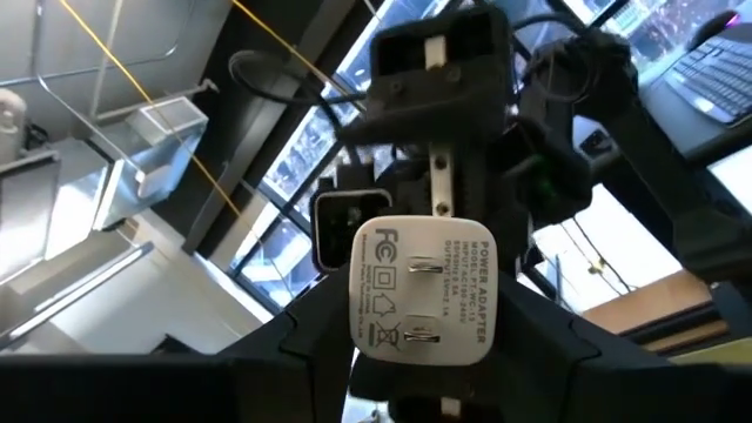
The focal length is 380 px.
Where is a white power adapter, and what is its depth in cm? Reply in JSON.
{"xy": [424, 260], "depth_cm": 8.2}
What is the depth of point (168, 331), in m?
4.451
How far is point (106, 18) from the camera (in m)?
2.318
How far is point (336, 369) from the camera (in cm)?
7.5
